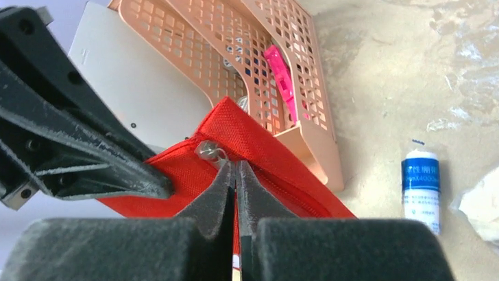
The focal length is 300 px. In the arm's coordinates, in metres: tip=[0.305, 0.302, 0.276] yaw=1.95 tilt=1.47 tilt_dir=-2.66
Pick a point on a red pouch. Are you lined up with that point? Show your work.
Red pouch: pixel (228, 127)
Going straight down, the gripper lands at: (419, 237)
Gap right in the picture ≈ 0.009 m, ignoring height (the point only appears left of the landing spot because of the viewpoint)
Gap up in the picture ≈ 0.012 m
Picture right, in the arm's axes = (cos(yaw), sin(yaw)) = (cos(1.95), sin(1.95)) = (-0.370, 0.929)
Picture up, in the arm's axes = (-sin(yaw), cos(yaw)) = (-0.929, -0.370)
Move = gap right * picture right + gap up * picture up = 0.009 * (-0.370, 0.929) + 0.012 * (-0.929, -0.370) = (-0.014, 0.004) m
New position = tip + move = (0.305, 0.302) + (-0.014, 0.004) = (0.291, 0.306) m
Distance to move = sqrt((-0.014)^2 + 0.004^2) = 0.015 m
Lined up (within 0.02 m)? 0.015 < 0.02, so yes
